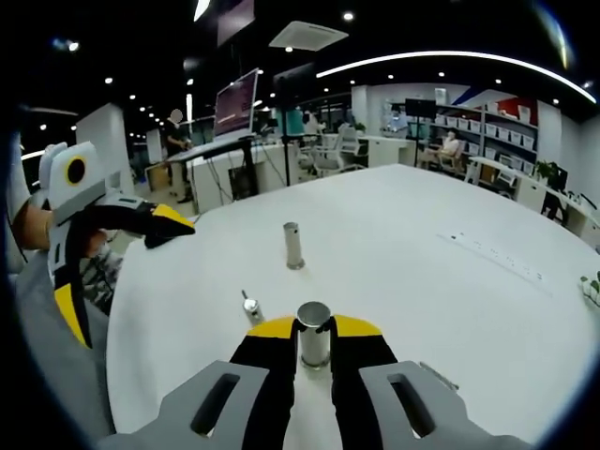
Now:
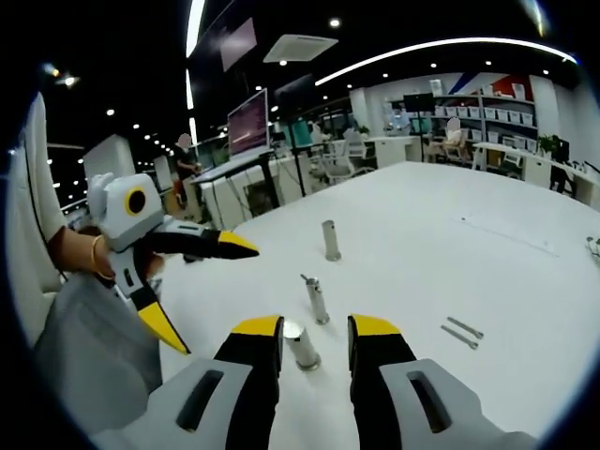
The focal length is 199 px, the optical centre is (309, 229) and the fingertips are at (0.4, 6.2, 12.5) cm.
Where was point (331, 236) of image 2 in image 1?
[293, 241]
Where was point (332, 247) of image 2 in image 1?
[294, 253]
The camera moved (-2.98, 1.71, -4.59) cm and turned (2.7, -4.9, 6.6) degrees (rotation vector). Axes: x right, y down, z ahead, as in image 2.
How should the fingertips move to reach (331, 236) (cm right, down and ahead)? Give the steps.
Match in image 1: (293, 241)
Lens distortion: small
With the camera's turn undone = (293, 241) rotated by (-2.7, 4.9, -6.6) degrees = (312, 251)
Shift in x = 312 − 331 = -19 px
Pixels from centre = 312 − 309 = 3 px
Depth = (focal length × move right − pixels from centre × move ahead) / shift = (199 × (-2.98) − 3 × (-4.59)) / (-19) = (-593.02 − (-13.77)) / (-19) = -579.25 / (-19) = 30.5 cm
Right of the camera = (x − centre x) × depth / focal length = (331 − 309) × 30.5 / 199 = 3.4 cm
Down from the camera = (y − centre y) × depth / focal length = (236 − 229) × 30.5 / 199 = 1.1 cm
From the fingertips = (right, down, depth) − fingertips = (3.4, 1.1, 30.5) − (0.4, 6.2, 12.5) = (3.0, -5.1, 18.0) cm
Is that point where the fingertips would close? no
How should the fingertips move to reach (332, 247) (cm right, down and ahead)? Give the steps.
Match in image 1: (294, 253)
Lens distortion: small
With the camera's turn undone = (294, 253) rotated by (-2.7, 4.9, -6.6) degrees = (314, 263)
Shift in x = 314 − 332 = -18 px
Pixels from centre = 314 − 309 = 5 px
Depth = (focal length × move right − pixels from centre × move ahead) / shift = (199 × (-2.98) − 5 × (-4.59)) / (-18) = (-593.02 − (-22.95)) / (-18) = -570.07 / (-18) = 31.7 cm
Right of the camera = (x − centre x) × depth / focal length = (332 − 309) × 31.7 / 199 = 3.7 cm
Down from the camera = (y − centre y) × depth / focal length = (247 − 229) × 31.7 / 199 = 2.9 cm
From the fingertips = (right, down, depth) − fingertips = (3.7, 2.9, 31.7) − (0.4, 6.2, 12.5) = (3.3, -3.3, 19.2) cm
Is that point where the fingertips would close? no
